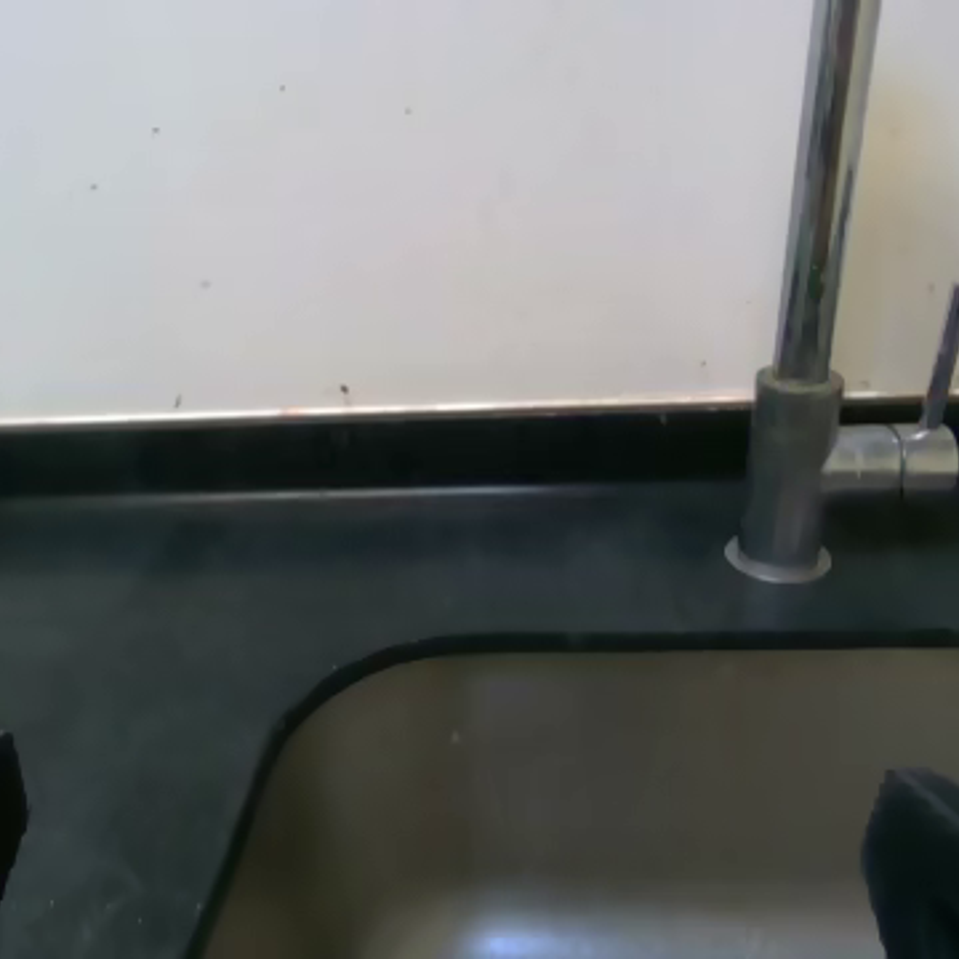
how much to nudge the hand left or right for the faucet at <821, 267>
Right: 5.9 inches

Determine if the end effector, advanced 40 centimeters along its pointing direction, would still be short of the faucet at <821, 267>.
No

